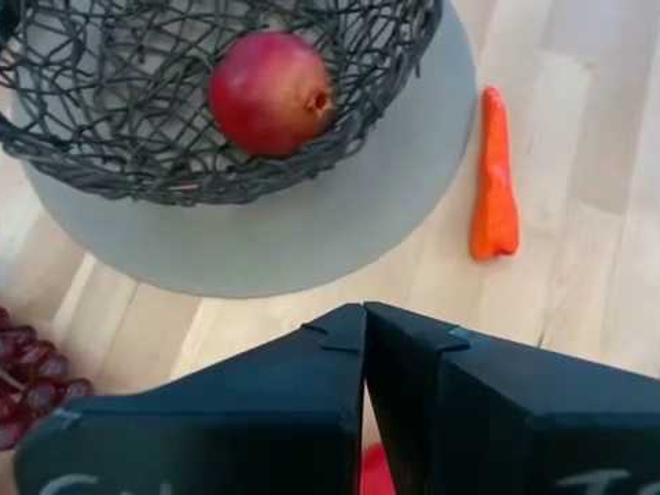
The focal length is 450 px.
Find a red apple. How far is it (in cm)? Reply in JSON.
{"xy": [272, 94], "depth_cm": 27.7}
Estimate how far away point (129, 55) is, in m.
0.373
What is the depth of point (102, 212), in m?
0.337
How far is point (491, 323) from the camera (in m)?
0.324
